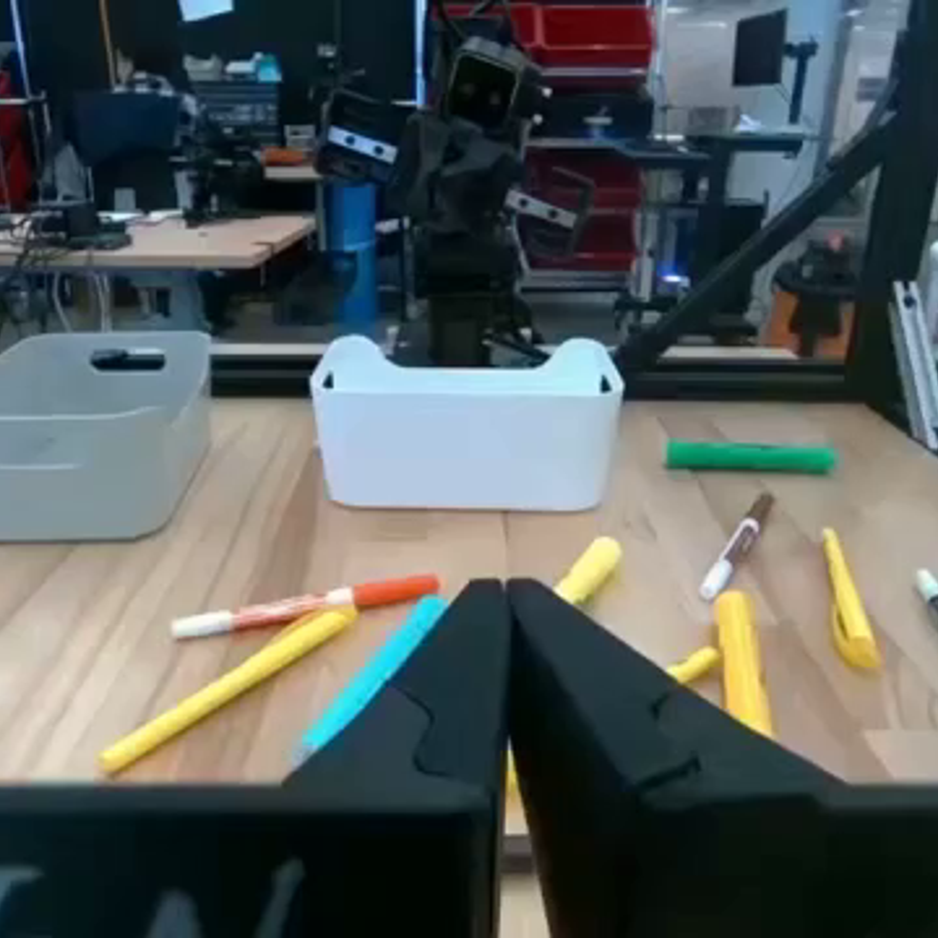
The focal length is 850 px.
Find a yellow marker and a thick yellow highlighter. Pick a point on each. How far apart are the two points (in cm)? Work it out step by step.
Yellow marker: pixel (319, 626), depth ≈ 40.7 cm
Thick yellow highlighter: pixel (736, 634), depth ≈ 39.1 cm
Offset in the image plane ≈ 19.5 cm
Depth offset = 40.7 − 39.1 = 1.6 cm
Total distance = √(offset in the image plane² + depth offset²) = √(19.5² + 1.6²) = 19.6 cm
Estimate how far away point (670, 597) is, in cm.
45.0
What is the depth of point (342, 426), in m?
0.531
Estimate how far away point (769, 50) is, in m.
4.086
